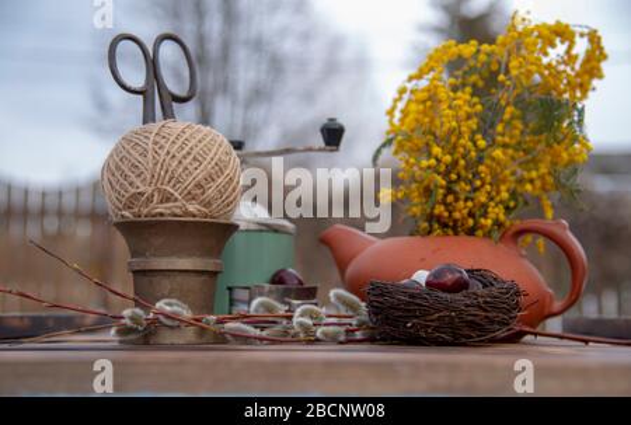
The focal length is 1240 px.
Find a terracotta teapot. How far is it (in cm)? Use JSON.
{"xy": [466, 254], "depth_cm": 99.4}
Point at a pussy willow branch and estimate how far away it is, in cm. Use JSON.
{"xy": [150, 307], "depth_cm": 83.7}
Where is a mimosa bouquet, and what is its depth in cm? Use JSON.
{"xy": [492, 126], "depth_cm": 110.0}
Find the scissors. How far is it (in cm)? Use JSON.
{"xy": [154, 76], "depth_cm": 98.1}
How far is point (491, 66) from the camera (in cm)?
113.3
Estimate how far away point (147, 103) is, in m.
0.974
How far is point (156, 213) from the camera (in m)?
0.903
